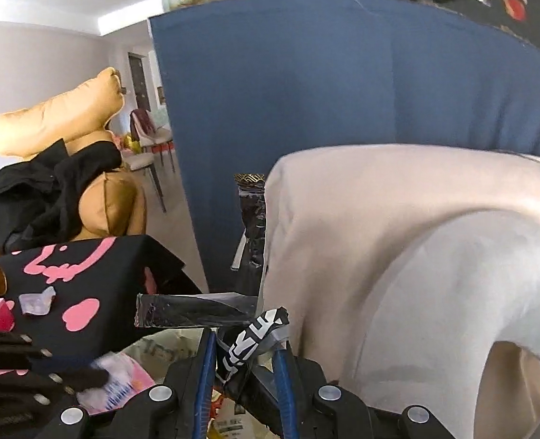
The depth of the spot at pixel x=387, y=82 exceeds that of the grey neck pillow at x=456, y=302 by 27.3 centimeters.
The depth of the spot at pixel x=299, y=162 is 34.1 centimeters.
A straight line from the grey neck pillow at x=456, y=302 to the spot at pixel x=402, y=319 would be 3.5 centimeters long.
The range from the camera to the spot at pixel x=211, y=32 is 37.7 centimeters.
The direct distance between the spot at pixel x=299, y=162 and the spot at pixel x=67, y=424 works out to 32.8 centimeters.
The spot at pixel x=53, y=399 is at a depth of 11.9 centimeters.
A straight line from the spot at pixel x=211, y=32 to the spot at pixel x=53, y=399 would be 47.6 centimeters long.
